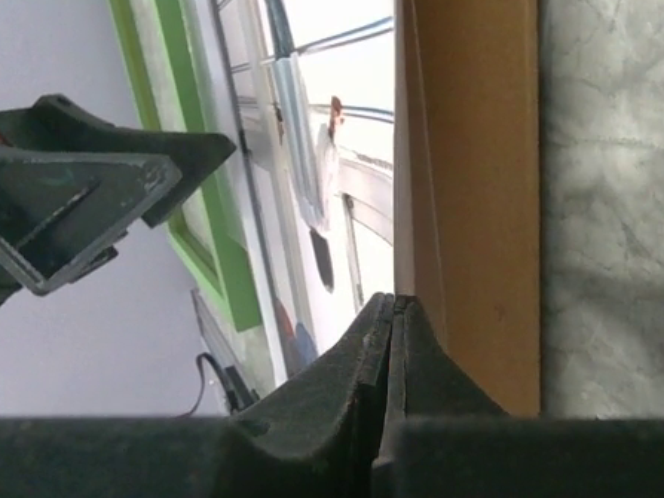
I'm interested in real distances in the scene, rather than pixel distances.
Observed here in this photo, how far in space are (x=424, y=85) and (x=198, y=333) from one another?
2.651ft

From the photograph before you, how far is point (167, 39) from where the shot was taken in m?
0.437

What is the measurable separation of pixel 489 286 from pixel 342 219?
0.345 feet

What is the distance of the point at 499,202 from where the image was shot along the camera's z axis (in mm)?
143

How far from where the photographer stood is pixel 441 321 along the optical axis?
0.164 meters

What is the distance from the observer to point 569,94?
0.403 feet

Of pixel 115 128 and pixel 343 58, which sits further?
pixel 115 128

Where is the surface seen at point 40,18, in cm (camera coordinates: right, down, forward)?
(-30.9, -24.8, 72.8)

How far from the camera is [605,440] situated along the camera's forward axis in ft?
0.103

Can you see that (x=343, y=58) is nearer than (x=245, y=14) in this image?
Yes

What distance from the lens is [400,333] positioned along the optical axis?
0.376 ft

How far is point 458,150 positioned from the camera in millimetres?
144

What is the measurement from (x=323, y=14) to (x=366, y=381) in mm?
157

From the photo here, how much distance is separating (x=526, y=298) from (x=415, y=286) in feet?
0.095

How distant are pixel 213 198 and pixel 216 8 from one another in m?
0.154

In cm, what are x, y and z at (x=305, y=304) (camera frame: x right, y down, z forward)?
(-1.3, 2.8, 33.9)

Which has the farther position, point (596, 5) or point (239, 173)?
point (239, 173)

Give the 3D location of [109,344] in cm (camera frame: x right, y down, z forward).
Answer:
(-27.9, 12.0, 86.8)

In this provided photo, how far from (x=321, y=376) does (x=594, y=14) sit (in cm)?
8.0

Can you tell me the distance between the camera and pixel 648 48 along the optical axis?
0.333 ft

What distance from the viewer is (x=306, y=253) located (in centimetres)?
31.3

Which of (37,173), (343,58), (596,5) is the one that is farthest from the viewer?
(37,173)

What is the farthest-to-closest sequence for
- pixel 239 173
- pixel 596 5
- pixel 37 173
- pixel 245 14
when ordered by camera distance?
pixel 239 173 > pixel 37 173 > pixel 245 14 > pixel 596 5
